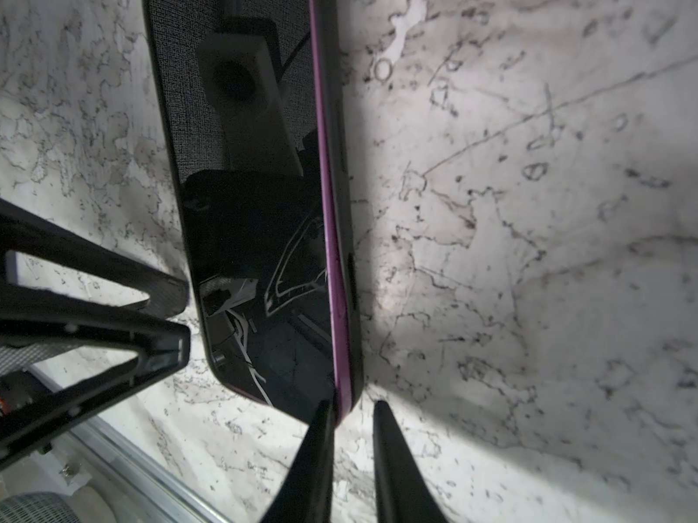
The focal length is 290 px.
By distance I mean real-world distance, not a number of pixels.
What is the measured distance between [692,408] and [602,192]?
5.5cm

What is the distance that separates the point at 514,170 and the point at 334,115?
52 mm

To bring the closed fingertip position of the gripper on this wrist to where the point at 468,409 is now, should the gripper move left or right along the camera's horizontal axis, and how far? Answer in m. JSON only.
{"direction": "right", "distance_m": 0.039}

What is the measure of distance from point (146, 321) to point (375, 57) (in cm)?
10.4

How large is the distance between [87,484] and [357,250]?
0.321m

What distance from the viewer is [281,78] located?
3.38 inches

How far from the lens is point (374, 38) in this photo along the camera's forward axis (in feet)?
0.262

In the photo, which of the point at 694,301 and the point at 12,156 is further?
the point at 12,156

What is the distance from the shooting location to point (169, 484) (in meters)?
0.201

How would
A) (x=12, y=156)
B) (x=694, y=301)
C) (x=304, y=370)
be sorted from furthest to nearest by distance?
(x=12, y=156), (x=304, y=370), (x=694, y=301)

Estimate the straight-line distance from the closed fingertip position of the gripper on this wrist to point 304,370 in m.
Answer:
0.025

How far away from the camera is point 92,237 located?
6.52 inches

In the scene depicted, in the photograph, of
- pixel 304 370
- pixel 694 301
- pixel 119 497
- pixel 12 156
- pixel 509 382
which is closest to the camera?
pixel 694 301

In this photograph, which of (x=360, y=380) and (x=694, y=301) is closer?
(x=694, y=301)

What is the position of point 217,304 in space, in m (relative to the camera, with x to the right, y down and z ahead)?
(-0.054, 0.016, 0.122)

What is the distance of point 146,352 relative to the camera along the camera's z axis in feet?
0.323

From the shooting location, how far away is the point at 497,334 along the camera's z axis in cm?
8.7

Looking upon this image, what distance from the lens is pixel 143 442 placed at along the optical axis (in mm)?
203

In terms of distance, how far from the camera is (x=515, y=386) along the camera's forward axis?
0.292ft

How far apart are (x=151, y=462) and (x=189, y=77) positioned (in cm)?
22.9

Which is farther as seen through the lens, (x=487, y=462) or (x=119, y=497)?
(x=119, y=497)

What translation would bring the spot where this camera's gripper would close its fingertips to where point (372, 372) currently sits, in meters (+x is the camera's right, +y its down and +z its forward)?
(0.008, -0.009, 0.014)

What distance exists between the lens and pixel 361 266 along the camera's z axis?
0.100 meters

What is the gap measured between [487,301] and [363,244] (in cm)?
4.2

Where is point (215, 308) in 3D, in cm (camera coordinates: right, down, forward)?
(-5.5, 1.8, 12.3)

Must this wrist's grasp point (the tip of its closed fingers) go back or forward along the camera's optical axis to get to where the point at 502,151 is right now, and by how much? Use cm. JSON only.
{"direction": "back", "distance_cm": 2.1}

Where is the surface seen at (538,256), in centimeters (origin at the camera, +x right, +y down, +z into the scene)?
(5.1, -0.1, 7.7)
